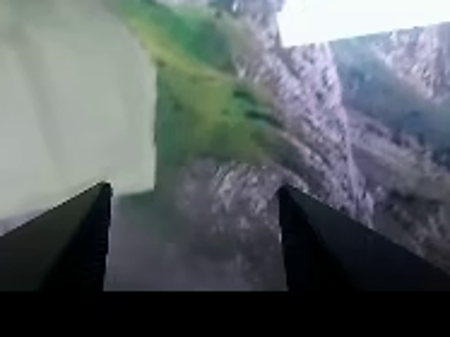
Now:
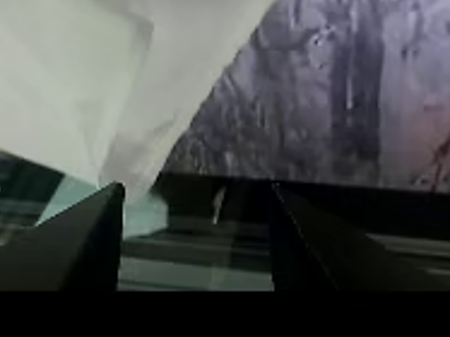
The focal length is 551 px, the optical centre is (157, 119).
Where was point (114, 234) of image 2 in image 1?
on the gripper
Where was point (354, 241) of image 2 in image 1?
on the gripper
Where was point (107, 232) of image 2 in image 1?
on the gripper
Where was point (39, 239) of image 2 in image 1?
on the gripper
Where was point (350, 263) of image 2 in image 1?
on the gripper
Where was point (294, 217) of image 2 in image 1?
on the gripper
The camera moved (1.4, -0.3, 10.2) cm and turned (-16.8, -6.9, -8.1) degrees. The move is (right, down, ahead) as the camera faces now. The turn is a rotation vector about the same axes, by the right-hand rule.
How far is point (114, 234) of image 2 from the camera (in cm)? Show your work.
Match in image 1: it moves with the camera, so can't triangulate
Estimated depth ≈ 15.5 cm
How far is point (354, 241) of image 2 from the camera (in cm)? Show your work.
Match in image 1: it moves with the camera, so can't triangulate
Estimated depth ≈ 12.2 cm
